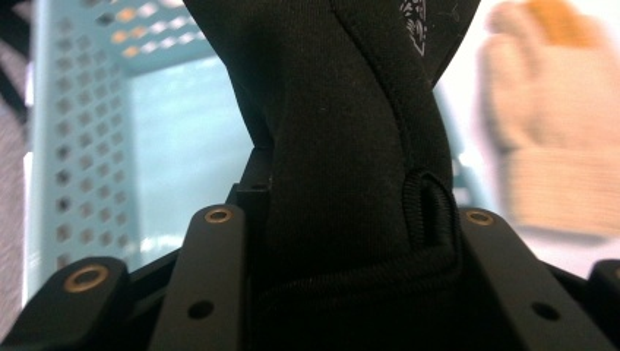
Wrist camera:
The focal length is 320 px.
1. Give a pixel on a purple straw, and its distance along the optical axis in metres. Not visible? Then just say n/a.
n/a
2. Where in the image do you see the dark fabric, and how far from the camera (in metres)? Not visible? Then just say n/a.
(344, 146), 0.069m
3. How far does the camera sit from point (70, 34), in metres?
0.200m
4. What distance is point (338, 101) from the camera at, in metres?
0.070m
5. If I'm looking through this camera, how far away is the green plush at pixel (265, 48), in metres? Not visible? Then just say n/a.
n/a
